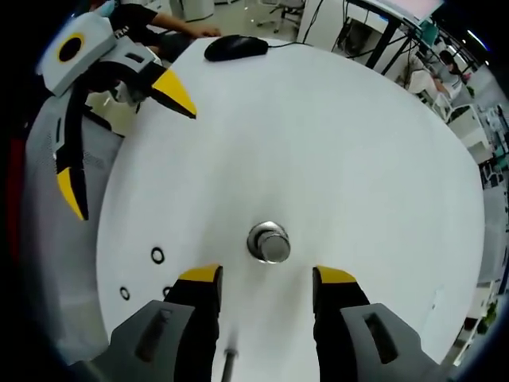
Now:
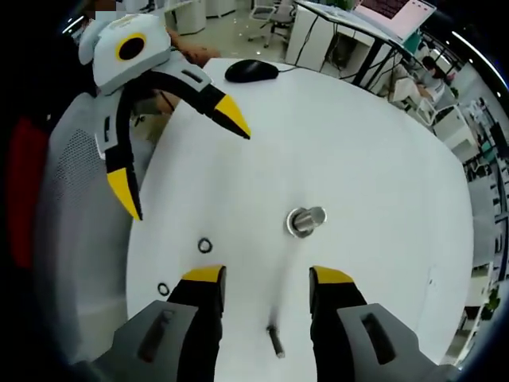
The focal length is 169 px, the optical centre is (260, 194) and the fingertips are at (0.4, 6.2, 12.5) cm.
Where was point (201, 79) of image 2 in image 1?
[143, 59]
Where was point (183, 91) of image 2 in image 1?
[126, 74]
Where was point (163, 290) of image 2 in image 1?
[124, 294]
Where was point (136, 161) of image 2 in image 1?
[96, 158]
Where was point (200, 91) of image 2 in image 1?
[140, 72]
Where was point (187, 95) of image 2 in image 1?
[129, 79]
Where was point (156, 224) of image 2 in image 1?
[116, 227]
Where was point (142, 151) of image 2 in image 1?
[109, 148]
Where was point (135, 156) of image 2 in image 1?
[90, 154]
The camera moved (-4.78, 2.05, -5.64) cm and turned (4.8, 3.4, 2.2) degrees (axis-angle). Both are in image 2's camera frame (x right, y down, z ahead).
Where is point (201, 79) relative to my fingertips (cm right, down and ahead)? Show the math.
In image 1: (143, 59)
Lens distortion: too large to triangulate
Depth: about 13.4 cm
Right of the camera: about -5.9 cm
Down from the camera: about -11.5 cm
Offset = (right, down, depth) - fingertips = (-5.9, -11.5, 13.4) - (0.4, 6.2, 12.5) = (-6.3, -17.7, 0.9) cm
Would the fingertips close on that exact spot? no
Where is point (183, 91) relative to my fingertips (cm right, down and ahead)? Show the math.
In image 1: (126, 74)
Lens distortion: too large to triangulate
Depth: about 13.3 cm
Right of the camera: about -7.7 cm
Down from the camera: about -10.3 cm
Offset = (right, down, depth) - fingertips = (-7.7, -10.3, 13.3) - (0.4, 6.2, 12.5) = (-8.1, -16.5, 0.8) cm
Would the fingertips close on that exact spot? no
